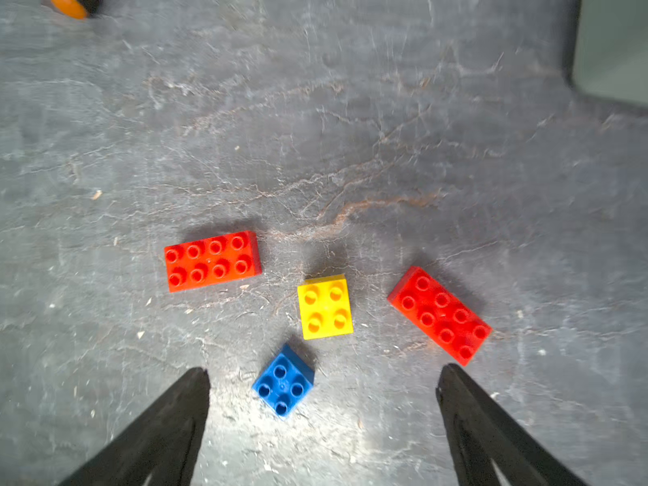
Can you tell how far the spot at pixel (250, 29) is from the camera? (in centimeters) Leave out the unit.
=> 22.2
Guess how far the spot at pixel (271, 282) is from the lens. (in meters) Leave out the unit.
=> 0.215
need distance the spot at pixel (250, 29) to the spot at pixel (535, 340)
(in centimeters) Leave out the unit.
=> 32.3
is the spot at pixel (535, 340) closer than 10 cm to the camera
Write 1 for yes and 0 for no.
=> 0
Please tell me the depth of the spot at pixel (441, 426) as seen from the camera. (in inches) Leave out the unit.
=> 8.2
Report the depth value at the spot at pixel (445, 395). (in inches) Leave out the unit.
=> 3.7
